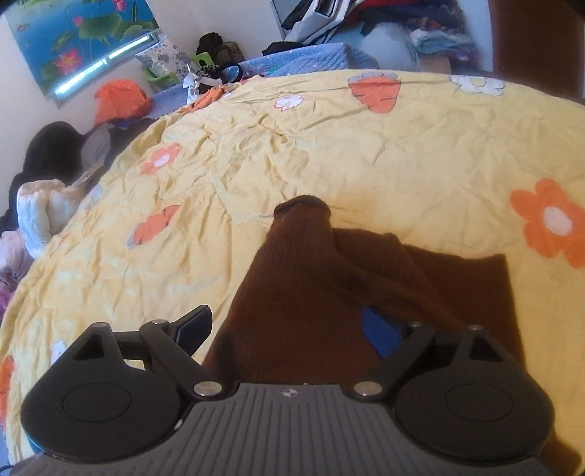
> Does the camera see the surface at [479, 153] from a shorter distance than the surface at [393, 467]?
No
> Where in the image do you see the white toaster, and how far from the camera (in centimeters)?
This image doesn't seem to have a white toaster in it.
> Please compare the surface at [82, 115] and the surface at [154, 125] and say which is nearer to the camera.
The surface at [154, 125]
